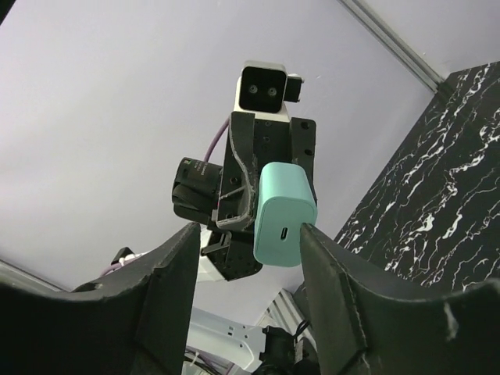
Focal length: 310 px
Operator check: the light teal charger plug seen at column 287, row 206 left or right of TCP? Answer in a sentence.
Answer: Compared with the jaws, the light teal charger plug seen at column 287, row 206 is off to the right.
